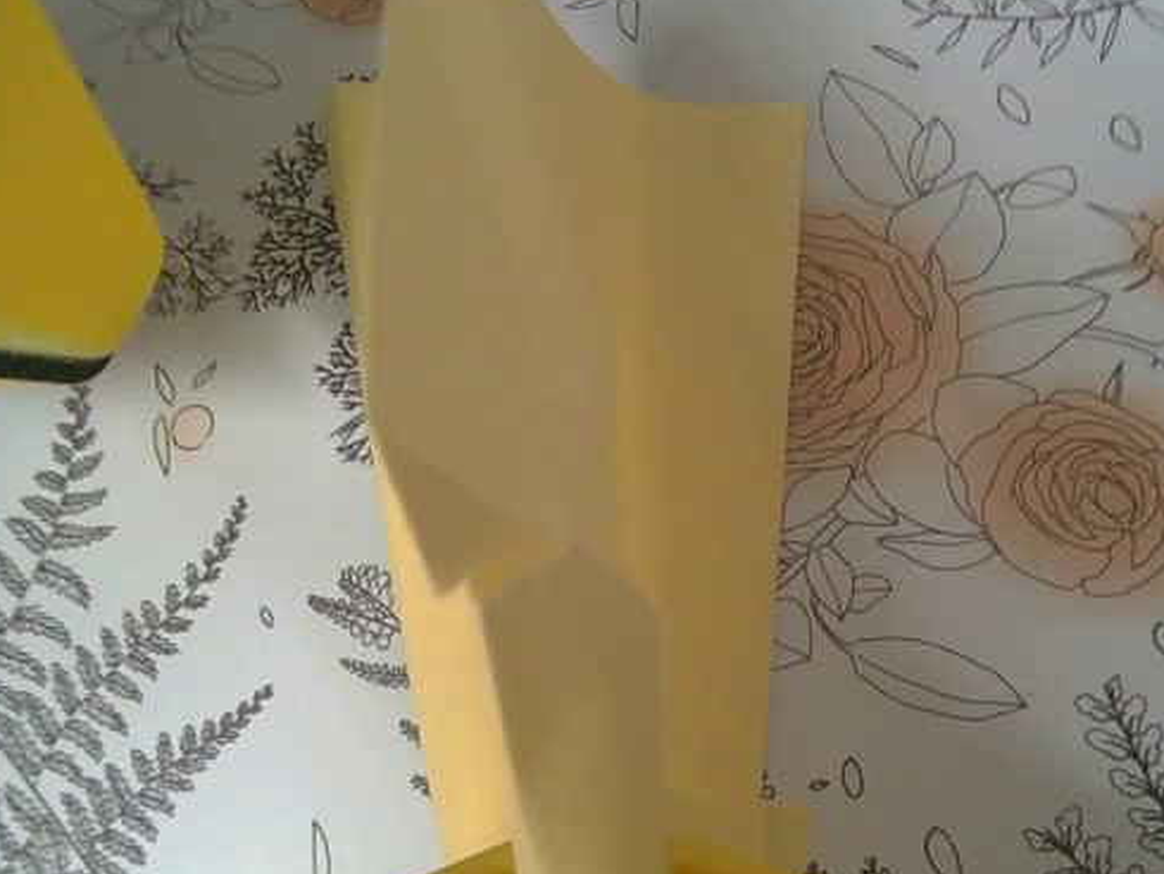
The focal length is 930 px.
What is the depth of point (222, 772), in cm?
12.4
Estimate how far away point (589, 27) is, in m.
0.151
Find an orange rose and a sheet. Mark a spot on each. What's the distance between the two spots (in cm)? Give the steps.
Orange rose: at (877, 317), depth: about 12.7 cm
Sheet: at (1058, 677), depth: about 11.0 cm
Gap across the image: about 4.9 cm
Depth gap = 12.7 - 11.0 = 1.7 cm
Total distance = sqrt(gap across the image^2 + depth gap^2) = sqrt(4.9^2 + 1.7^2) = 5.2 cm
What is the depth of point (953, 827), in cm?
10.7
